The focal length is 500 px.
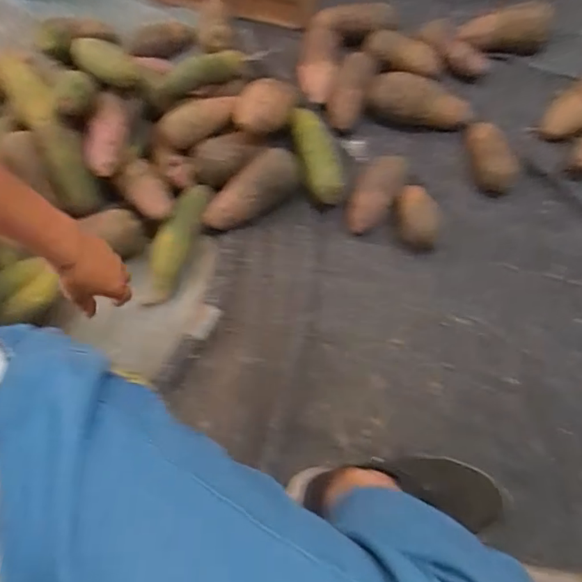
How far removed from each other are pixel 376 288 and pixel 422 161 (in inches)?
9.13

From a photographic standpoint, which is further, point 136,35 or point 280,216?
point 136,35

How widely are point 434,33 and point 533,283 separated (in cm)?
53.9

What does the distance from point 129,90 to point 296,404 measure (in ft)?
1.84

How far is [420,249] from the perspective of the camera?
2.465ft

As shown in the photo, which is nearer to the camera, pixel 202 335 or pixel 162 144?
pixel 202 335

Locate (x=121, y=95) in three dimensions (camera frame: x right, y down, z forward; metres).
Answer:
(-0.275, -0.318, 0.807)

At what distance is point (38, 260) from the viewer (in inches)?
29.40

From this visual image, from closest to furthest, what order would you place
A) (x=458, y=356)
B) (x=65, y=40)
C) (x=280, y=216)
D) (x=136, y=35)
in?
1. (x=458, y=356)
2. (x=280, y=216)
3. (x=65, y=40)
4. (x=136, y=35)

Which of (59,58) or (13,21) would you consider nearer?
(59,58)

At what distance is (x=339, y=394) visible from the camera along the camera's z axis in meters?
0.66

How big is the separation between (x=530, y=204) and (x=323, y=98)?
1.271 feet

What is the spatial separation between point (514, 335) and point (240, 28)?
0.79 m

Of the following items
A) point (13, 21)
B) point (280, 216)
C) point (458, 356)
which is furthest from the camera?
point (13, 21)

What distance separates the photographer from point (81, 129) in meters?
0.74

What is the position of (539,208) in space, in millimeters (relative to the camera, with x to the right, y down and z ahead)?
(388, -129, 777)

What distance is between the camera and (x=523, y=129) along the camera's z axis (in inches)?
32.63

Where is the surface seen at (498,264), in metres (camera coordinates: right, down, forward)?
(0.311, -0.040, 0.746)

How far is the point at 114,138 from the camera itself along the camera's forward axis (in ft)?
2.47

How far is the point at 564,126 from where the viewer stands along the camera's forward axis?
824 millimetres

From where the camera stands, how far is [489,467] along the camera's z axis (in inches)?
23.97

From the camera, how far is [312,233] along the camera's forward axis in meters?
0.78

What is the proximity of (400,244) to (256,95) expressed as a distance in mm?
327
